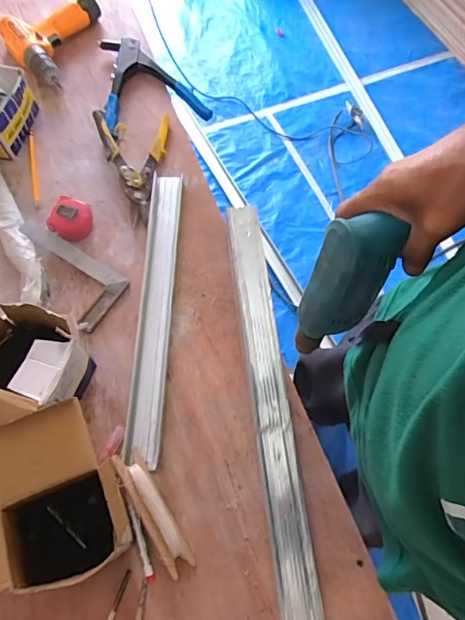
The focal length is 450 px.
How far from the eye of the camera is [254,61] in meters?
1.847

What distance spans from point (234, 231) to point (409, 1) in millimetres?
1838

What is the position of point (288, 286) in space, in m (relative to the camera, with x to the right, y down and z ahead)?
(0.183, -0.078, 1.476)

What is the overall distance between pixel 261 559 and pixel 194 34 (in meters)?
2.003

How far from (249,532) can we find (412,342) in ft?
1.209

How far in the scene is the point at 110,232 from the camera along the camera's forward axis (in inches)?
29.83

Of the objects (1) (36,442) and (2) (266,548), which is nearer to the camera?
(1) (36,442)

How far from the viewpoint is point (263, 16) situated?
1.913 meters

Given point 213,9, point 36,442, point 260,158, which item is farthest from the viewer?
point 213,9

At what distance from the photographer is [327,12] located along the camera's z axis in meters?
1.918

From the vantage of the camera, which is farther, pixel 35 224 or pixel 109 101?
pixel 109 101

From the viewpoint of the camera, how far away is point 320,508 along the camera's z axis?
0.586 meters

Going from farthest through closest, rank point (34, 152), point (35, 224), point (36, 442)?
1. point (34, 152)
2. point (35, 224)
3. point (36, 442)

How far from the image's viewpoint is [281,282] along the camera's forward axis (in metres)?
1.480

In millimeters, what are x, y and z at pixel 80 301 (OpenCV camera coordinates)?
(-236, -14, 706)

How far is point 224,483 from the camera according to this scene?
0.603 m

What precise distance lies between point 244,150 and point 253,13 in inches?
27.72

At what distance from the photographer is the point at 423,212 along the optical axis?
1.208 feet

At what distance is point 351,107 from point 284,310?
2.829 feet

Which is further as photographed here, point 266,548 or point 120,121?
point 120,121

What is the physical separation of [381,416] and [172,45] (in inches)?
87.25

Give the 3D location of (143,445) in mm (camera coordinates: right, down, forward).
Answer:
(-120, 182, 614)

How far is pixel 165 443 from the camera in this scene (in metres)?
0.620
